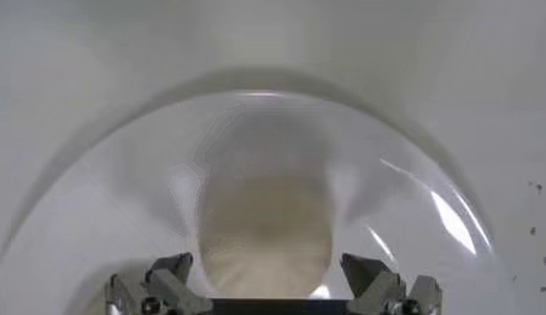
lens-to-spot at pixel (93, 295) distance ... 0.232 metres
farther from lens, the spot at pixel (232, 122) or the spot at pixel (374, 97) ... the spot at pixel (374, 97)
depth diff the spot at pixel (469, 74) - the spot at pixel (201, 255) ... 0.043 metres
